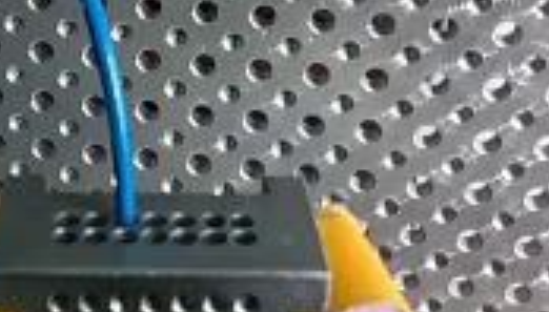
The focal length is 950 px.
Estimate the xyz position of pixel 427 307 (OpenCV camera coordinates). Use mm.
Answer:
(58, 58, 382)

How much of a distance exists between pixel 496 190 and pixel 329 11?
0.295 feet

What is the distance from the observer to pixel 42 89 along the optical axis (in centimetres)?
34.6

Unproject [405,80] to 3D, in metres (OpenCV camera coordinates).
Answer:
(0.045, -0.026, 0.338)

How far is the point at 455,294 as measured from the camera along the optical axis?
14.83 inches

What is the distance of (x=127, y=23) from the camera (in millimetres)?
333

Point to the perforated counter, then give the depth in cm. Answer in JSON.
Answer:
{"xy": [493, 7], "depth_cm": 32.5}

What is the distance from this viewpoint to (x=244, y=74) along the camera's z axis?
33.9 centimetres

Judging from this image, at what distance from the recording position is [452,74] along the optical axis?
0.336 metres

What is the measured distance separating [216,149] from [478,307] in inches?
4.57

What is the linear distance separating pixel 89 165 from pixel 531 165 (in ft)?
0.524

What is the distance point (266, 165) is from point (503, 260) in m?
0.093

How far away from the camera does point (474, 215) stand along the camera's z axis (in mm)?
360

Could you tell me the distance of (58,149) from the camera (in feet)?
1.172

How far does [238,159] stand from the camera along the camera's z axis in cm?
35.5
